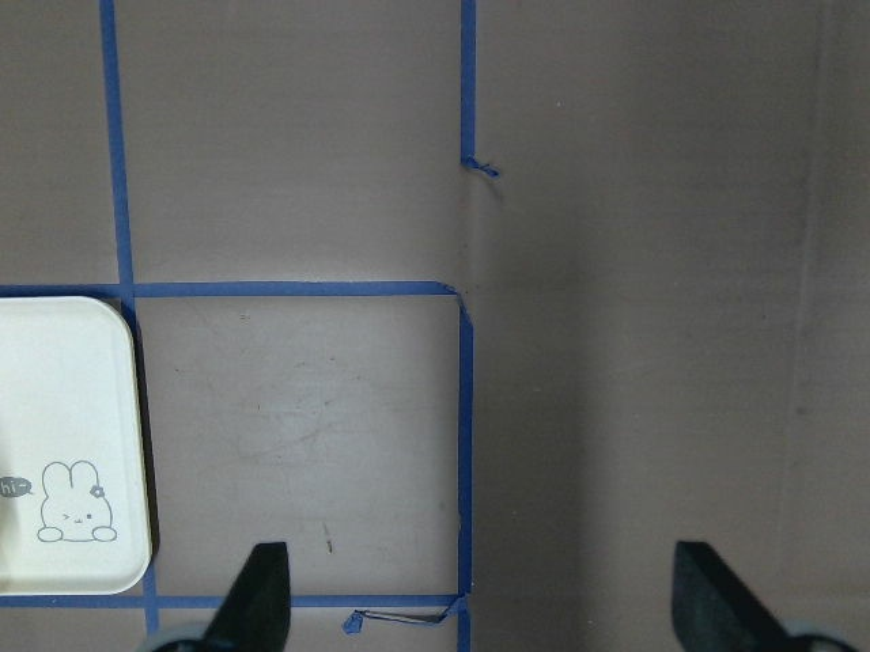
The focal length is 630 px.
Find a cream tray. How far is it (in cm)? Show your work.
Location: (70, 394)
Endpoints: (76, 296), (76, 594)
Apparent size = 594 - 296 = 298 px
Real size ~ 23.0 cm
Distance = focal length * real size / apparent size = 630 * 23.0 / 298 = 48.6 cm
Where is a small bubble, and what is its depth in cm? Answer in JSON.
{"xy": [14, 484], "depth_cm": 46.7}
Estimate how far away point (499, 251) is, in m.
0.44
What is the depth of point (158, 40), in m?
0.42
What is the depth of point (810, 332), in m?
0.45
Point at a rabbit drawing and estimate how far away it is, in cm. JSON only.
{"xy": [72, 500], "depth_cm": 46.9}
